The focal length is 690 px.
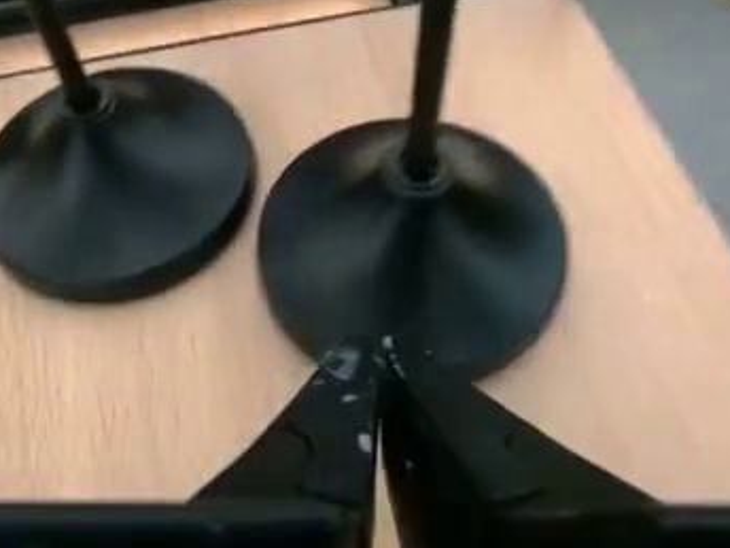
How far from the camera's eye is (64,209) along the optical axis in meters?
0.15

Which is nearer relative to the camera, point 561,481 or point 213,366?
point 561,481

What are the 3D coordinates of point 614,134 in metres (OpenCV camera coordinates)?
(0.061, -0.035, 0.174)

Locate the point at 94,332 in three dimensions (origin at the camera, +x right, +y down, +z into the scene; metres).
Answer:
(-0.058, 0.013, 0.144)

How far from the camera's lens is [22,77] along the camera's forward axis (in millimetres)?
181

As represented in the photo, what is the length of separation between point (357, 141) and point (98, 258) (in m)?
0.06

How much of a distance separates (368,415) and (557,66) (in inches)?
5.46

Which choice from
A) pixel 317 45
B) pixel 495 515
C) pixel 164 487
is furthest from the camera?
pixel 317 45

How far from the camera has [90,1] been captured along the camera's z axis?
40.1 centimetres

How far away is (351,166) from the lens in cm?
14.9

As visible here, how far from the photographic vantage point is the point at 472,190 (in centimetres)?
14.5

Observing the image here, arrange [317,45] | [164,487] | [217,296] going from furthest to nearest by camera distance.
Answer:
1. [317,45]
2. [217,296]
3. [164,487]

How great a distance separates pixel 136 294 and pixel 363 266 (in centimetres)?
5.1

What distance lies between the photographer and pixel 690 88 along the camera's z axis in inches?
61.19

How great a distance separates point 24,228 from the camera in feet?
0.48

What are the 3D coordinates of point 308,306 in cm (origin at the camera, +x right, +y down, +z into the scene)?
(-1.2, 0.7, 14.0)

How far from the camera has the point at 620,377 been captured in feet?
0.47

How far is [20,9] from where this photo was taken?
39.3 centimetres

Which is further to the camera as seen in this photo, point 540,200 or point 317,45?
point 317,45

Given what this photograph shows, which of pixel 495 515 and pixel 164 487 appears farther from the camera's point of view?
pixel 164 487

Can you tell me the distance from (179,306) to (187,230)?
17mm

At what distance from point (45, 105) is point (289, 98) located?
62 mm
